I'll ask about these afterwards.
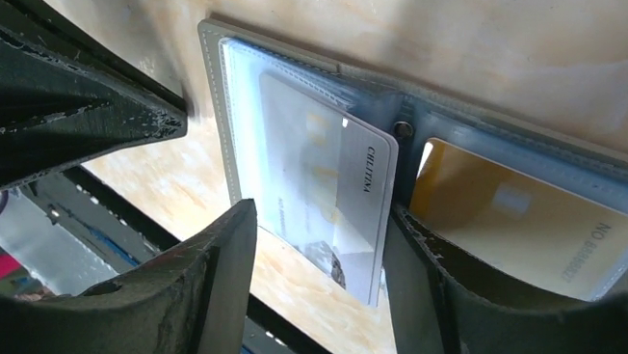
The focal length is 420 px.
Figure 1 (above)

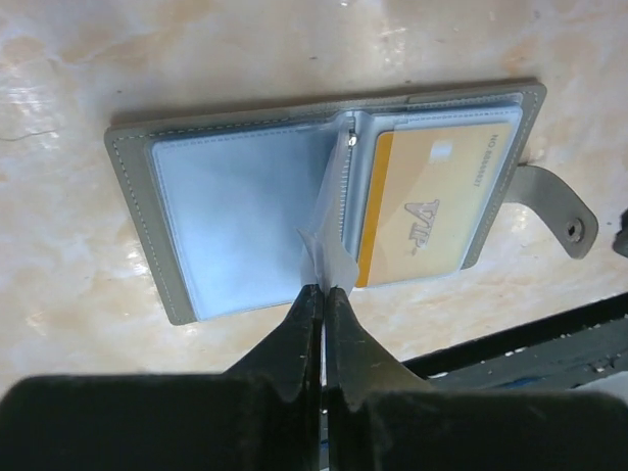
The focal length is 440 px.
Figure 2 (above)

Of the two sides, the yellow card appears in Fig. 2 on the right.
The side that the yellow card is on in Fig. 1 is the right.
